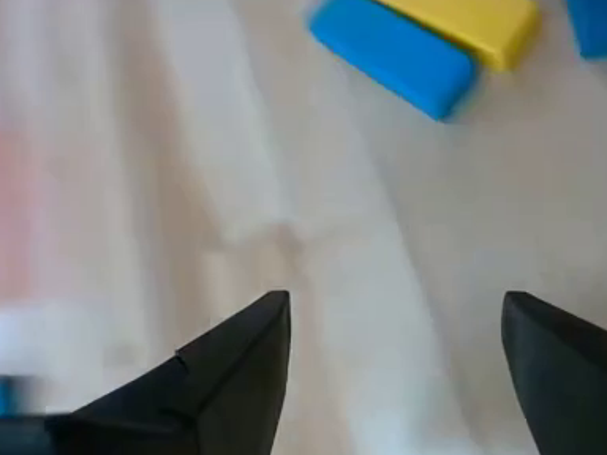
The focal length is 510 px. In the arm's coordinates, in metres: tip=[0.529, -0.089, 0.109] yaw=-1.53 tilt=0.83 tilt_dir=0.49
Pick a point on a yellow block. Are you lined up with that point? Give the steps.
Yellow block: at (456, 3)
Going straight down, the gripper lands at: (485, 359)
Offset right in the picture ~ 0.008 m (as if seen from straight overhead; perspective puts the point's pixel left of the landing spot)
Offset up in the picture ~ 0.130 m
Picture right, in the arm's axes = (cos(yaw), sin(yaw)) = (cos(-1.53), sin(-1.53)) = (0.041, -0.999)
Picture up, in the arm's axes = (-sin(yaw), cos(yaw)) = (0.999, 0.041)
Move = offset right * picture right + offset up * picture up = 0.008 * (0.041, -0.999) + 0.130 * (0.999, 0.041) = (0.130, -0.003) m
Goal = tip + move = (0.529, -0.089) + (0.130, -0.003) = (0.659, -0.092) m
Length of the move = sqrt(0.130**2 + (-0.003)**2) = 0.130 m
Lined up (within 0.02 m)? 0.130 >= 0.02, so no
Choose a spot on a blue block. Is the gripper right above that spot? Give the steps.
Blue block: at (392, 49)
Going straight down, the gripper lands at: (485, 359)
Offset right in the picture ~ -0.018 m
Offset up in the picture ~ 0.118 m
Picture right, in the arm's axes = (cos(yaw), sin(yaw)) = (cos(-1.53), sin(-1.53)) = (0.041, -0.999)
Picture up, in the arm's axes = (-sin(yaw), cos(yaw)) = (0.999, 0.041)
Move = offset right * picture right + offset up * picture up = -0.018 * (0.041, -0.999) + 0.118 * (0.999, 0.041) = (0.117, 0.023) m
Goal = tip + move = (0.529, -0.089) + (0.117, 0.023) = (0.646, -0.066) m
Length of the move = sqrt(0.117**2 + 0.023**2) = 0.119 m
Lined up (within 0.02 m)? 0.119 >= 0.02, so no
